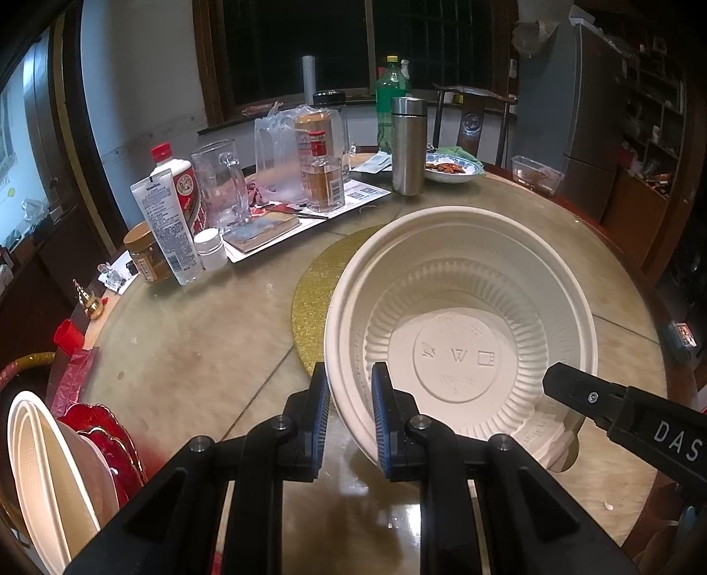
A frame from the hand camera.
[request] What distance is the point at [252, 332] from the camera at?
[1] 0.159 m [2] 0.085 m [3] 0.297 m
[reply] 3
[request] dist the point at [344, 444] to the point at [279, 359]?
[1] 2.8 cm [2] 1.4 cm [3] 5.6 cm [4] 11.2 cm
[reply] 4
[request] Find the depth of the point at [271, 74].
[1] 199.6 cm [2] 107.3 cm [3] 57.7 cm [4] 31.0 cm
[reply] 2
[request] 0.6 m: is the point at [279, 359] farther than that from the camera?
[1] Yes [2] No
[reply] 2
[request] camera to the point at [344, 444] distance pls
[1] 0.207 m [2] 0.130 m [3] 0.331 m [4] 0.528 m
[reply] 1
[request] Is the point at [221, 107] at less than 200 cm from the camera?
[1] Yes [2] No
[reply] 1
